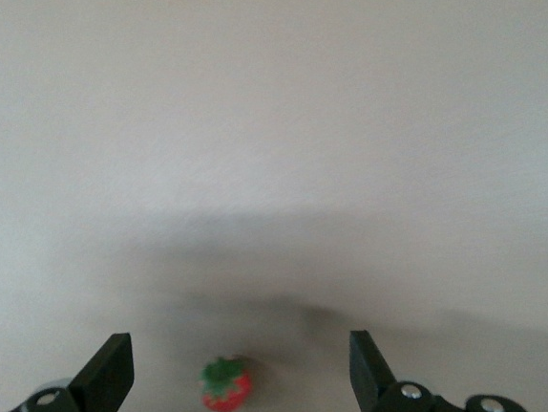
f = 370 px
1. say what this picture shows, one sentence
A red strawberry with a green top sits between two black gripper fingers over a plain pale surface.
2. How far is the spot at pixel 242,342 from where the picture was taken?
~9.6 inches
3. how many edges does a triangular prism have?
Nine edges
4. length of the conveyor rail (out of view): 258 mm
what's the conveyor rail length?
The conveyor rail is 258 mm long.
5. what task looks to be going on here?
Probably picking up the strawberry
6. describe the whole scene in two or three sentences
It's a wrist camera view of a mostly empty, pale greyish surface with soft shadows across the lower half. Two black gripper fingers with metal screws come in at the bottom left and bottom right. Between them, near the bottom edge, is a small red strawberry with green leaves.
